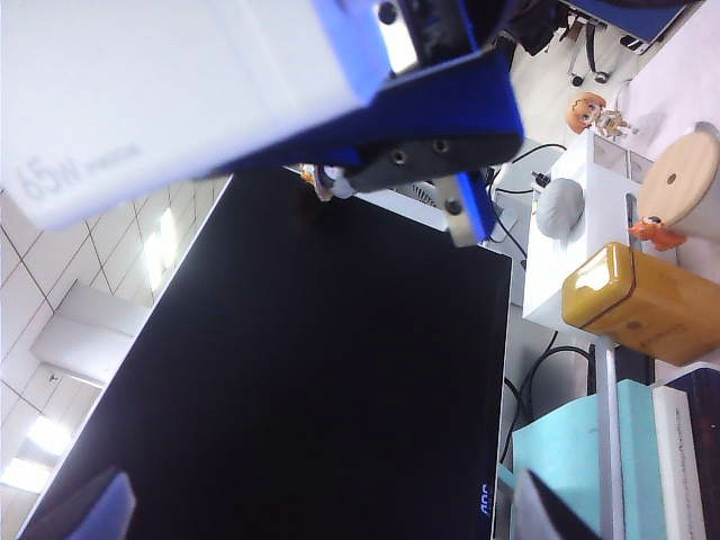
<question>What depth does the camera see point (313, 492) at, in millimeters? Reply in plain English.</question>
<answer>Relative to the camera, point (313, 492) sits at a depth of 379 millimeters.</answer>
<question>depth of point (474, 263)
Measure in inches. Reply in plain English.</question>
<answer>Along the camera's viewing axis, point (474, 263) is 21.2 inches out.</answer>
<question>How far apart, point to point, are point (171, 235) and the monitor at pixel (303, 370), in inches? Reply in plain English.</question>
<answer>A string stretched from point (171, 235) to the monitor at pixel (303, 370) would measure 162.1 inches.</answer>
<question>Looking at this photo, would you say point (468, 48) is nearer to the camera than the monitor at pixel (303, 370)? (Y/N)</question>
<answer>Y</answer>
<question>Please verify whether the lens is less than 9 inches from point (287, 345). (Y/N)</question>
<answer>N</answer>
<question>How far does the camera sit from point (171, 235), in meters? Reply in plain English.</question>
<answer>Point (171, 235) appears at a camera distance of 4.211 meters.</answer>
